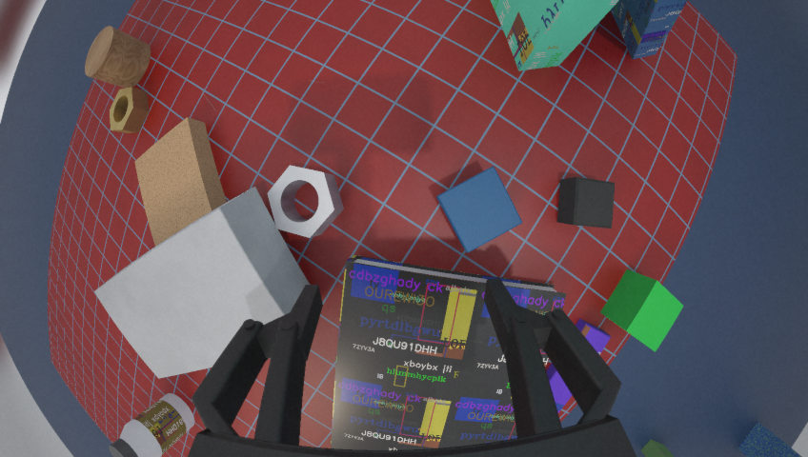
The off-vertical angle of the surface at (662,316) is 90°.
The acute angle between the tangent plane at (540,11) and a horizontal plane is 90°.
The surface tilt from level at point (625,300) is 90°.
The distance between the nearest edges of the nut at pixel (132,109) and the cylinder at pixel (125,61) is 1.0 centimeters.
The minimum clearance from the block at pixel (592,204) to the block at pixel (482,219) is 3.2 centimeters.
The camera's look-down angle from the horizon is 83°.
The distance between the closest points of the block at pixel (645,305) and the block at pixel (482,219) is 9.5 centimeters.
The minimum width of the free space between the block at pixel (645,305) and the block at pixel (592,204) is 4.4 centimeters.
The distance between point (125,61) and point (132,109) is 5.1 centimeters.
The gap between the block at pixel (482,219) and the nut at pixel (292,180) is 5.7 centimeters.
